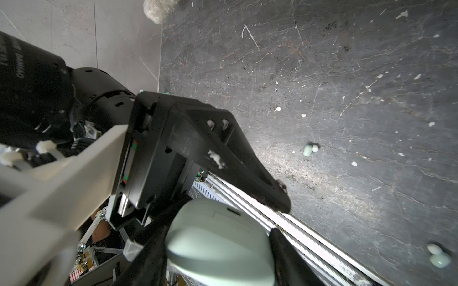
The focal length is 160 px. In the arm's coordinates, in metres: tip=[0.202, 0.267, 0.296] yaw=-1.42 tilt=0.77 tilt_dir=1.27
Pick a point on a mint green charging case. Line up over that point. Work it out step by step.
Mint green charging case: at (217, 235)
Where the gripper would land: (217, 235)
Offset right in the image ≈ 0.011 m
Offset up in the image ≈ 0.012 m
Image right, in the arm's axes = (cos(yaw), sin(yaw)) = (cos(-1.42), sin(-1.42)) = (0.150, -0.989)
Image up, in the arm's axes = (-sin(yaw), cos(yaw)) = (0.989, 0.150)
Move = offset right × image right + offset up × image up = 0.011 × (0.150, -0.989) + 0.012 × (0.989, 0.150) = (0.014, -0.009) m
New position = tip + move = (0.202, 0.267) + (0.014, -0.009) = (0.216, 0.258) m
Length of the move = √(0.014² + (-0.009)²) = 0.017 m
Lined up to begin with (within 0.02 m)? 0.017 < 0.02, so yes
